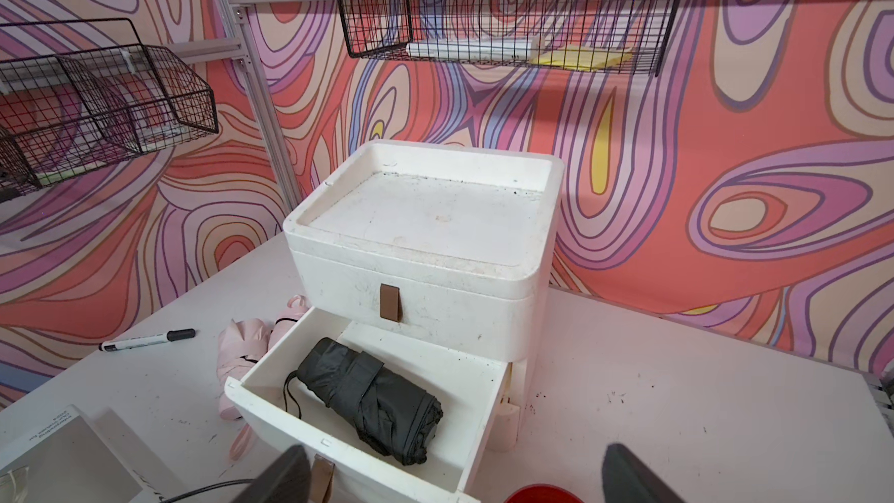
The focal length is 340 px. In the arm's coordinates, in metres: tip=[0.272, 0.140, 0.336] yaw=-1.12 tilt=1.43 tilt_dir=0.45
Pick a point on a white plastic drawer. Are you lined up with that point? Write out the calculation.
White plastic drawer: pixel (420, 493)
Spot straight below the gripper: below the picture
Offset right in the picture ≈ -0.032 m
Offset up in the picture ≈ 0.070 m
Picture right, in the arm's axes = (cos(yaw), sin(yaw)) = (cos(-1.12), sin(-1.12)) = (0.436, -0.900)
Picture up, in the arm's axes = (-sin(yaw), cos(yaw)) = (0.900, 0.436)
Move = offset right × picture right + offset up × picture up = -0.032 × (0.436, -0.900) + 0.070 × (0.900, 0.436) = (0.049, 0.059) m
New position = tip + move = (0.272, 0.140) + (0.049, 0.059) = (0.321, 0.199) m
Length of the move = √(0.049² + 0.059²) = 0.077 m
Lined up (within 0.02 m)? 0.077 ≥ 0.02, so no
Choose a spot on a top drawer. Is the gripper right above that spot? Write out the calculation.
Top drawer: pixel (430, 221)
Spot straight below the gripper: below the picture
Offset right in the picture ≈ -0.037 m
Offset up in the picture ≈ 0.298 m
Picture right, in the arm's axes = (cos(yaw), sin(yaw)) = (cos(-1.12), sin(-1.12)) = (0.436, -0.900)
Picture up, in the arm's axes = (-sin(yaw), cos(yaw)) = (0.900, 0.436)
Move = offset right × picture right + offset up × picture up = -0.037 × (0.436, -0.900) + 0.298 × (0.900, 0.436) = (0.252, 0.163) m
New position = tip + move = (0.272, 0.140) + (0.252, 0.163) = (0.524, 0.303) m
Length of the move = √(0.252² + 0.163²) = 0.300 m
Lined up (within 0.02 m)? 0.300 ≥ 0.02, so no
